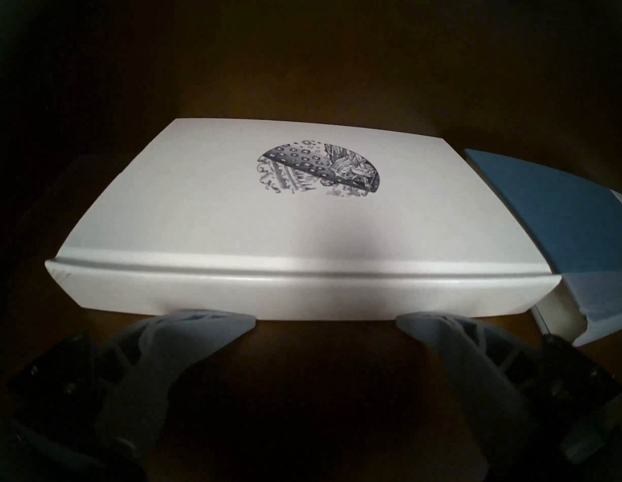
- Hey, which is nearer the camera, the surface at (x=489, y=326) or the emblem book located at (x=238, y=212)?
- The surface at (x=489, y=326).
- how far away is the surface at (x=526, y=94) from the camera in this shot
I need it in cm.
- 17.3 centimetres.
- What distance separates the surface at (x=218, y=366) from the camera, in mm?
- 95 millimetres.
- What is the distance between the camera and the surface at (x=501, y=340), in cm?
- 6.6 centimetres.
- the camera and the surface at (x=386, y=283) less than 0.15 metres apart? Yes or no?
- Yes.
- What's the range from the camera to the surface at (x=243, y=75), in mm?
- 171 millimetres.
